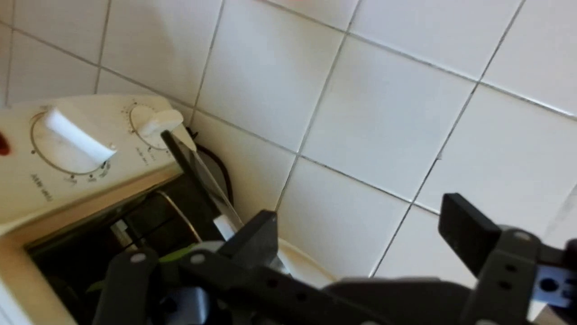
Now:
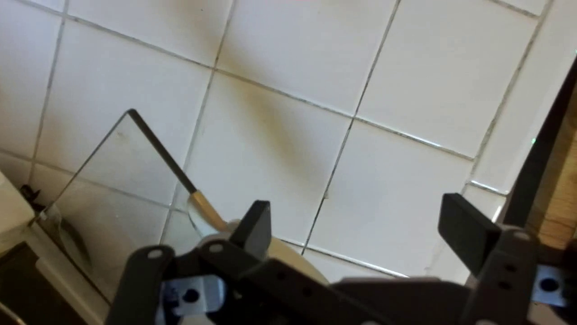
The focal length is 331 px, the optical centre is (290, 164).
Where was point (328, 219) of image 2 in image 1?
[439, 179]
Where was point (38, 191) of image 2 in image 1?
[197, 133]
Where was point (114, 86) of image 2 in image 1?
[260, 48]
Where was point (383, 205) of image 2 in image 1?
[499, 171]
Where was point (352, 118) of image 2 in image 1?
[477, 82]
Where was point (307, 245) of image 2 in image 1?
[414, 202]
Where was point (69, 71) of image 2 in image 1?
[226, 35]
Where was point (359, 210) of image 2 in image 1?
[472, 173]
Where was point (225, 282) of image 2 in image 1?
on the gripper
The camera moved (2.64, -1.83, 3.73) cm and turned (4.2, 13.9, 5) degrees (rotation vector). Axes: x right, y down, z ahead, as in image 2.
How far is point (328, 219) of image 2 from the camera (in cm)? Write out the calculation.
In image 1: (439, 179)
Lens distortion: small
Without the rotation = (439, 179) rotated by (-4.2, -13.9, -5) degrees = (353, 193)
Shift in y = 193 − 219 = -26 px
Pixels from centre = 193 − 164 = 29 px
Depth = (focal length × move down − pixels from centre × move ahead) / shift = (331 × (-1.83) − 29 × 3.73) / (-26) = (-605.73 − 108.17) / (-26) = -713.9 / (-26) = 27.5 cm
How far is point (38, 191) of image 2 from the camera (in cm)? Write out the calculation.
In image 1: (197, 133)
Lens distortion: small
Without the rotation = (197, 133) rotated by (-4.2, -13.9, -5) degrees = (101, 168)
Shift in x = 101 − 38 = 63 px
Pixels from centre = 101 − 290 = -189 px
Depth = (focal length × move right − pixels from centre × move ahead) / shift = (331 × 2.64 − (-189) × 3.73) / 63 = (873.84 − (-704.97)) / 63 = 1578.81 / 63 = 25.1 cm
